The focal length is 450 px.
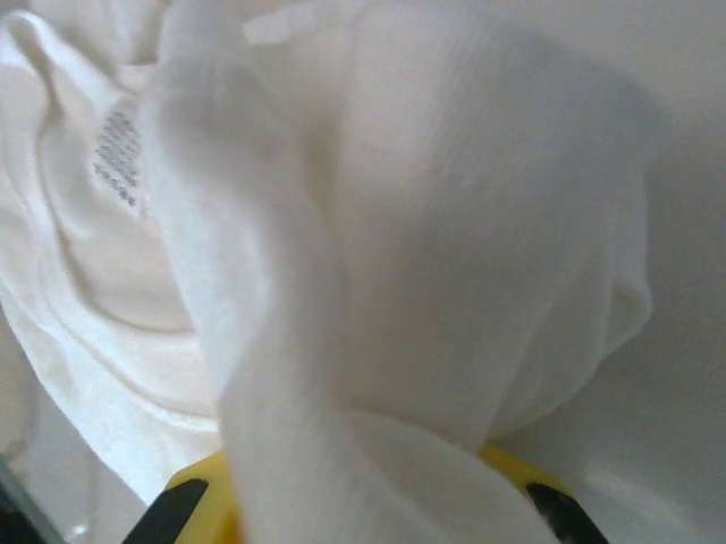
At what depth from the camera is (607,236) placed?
9.0 centimetres

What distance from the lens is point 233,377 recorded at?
3.21 inches

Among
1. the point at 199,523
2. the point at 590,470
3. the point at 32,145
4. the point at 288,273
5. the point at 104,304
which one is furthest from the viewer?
the point at 32,145

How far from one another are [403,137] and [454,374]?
0.050 meters

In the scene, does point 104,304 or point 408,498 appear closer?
point 408,498

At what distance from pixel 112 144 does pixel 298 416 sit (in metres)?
0.105

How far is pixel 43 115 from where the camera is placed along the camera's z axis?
160 mm

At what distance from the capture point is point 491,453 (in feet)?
0.234

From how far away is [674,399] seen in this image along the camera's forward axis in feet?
0.312

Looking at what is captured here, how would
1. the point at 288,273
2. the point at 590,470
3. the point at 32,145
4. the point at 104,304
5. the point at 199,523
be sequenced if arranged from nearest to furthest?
the point at 199,523, the point at 288,273, the point at 590,470, the point at 104,304, the point at 32,145

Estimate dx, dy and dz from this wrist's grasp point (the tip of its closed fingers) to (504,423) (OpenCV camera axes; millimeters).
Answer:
(30, 0, 4)

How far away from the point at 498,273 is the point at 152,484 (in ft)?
0.425

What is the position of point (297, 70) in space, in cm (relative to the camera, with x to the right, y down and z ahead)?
(-1.7, -5.3, 11.7)

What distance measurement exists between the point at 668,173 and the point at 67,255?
6.71 inches

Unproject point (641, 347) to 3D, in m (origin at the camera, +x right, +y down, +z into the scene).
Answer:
(0.061, 0.016, 0.097)

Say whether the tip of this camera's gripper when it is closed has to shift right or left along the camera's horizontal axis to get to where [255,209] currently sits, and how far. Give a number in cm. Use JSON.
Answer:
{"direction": "left", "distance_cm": 2.2}

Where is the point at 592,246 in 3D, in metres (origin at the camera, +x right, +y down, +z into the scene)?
(0.047, -0.005, 0.089)

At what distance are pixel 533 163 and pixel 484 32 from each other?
31mm

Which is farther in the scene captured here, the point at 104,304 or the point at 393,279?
the point at 104,304

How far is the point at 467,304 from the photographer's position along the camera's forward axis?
0.089 m

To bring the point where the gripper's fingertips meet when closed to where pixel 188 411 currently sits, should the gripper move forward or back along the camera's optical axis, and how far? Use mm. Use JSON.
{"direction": "forward", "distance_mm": 30}

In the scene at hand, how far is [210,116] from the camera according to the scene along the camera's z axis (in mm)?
100

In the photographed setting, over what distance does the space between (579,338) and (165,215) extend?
0.094 meters

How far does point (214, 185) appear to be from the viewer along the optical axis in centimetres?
9.1

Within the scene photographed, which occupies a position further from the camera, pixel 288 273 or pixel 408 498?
pixel 288 273

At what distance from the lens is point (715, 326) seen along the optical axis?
0.089 meters

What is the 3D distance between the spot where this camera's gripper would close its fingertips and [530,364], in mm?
37
